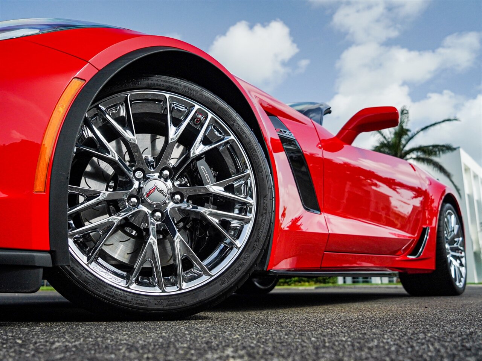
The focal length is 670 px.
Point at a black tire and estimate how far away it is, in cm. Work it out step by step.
Position in the image: (211, 289)
Edges: (132, 316), (237, 114)
Apparent size = √((237 − 132)² + (316 − 114)²) = 228 px
Physical size ≈ 64.5 cm
Depth = focal length × physical size / apparent size = 670 × 64.5 / 228 = 189.5 cm
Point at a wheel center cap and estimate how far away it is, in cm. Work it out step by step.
Position in the image: (156, 191)
Edges: (144, 185), (167, 197)
Apparent size = √((167 − 144)² + (197 − 185)²) = 26 px
Physical size ≈ 7.4 cm
Depth = focal length × physical size / apparent size = 670 × 7.4 / 26 = 190.7 cm
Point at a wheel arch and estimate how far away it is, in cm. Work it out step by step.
Position in the image: (112, 75)
Edges: (51, 187), (208, 61)
Apparent size = √((208 − 51)² + (187 − 61)²) = 201 px
Physical size ≈ 56.3 cm
Depth = focal length × physical size / apparent size = 670 × 56.3 / 201 = 187.7 cm
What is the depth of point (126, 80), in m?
1.905
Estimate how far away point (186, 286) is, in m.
1.870
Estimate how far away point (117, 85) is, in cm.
188.7
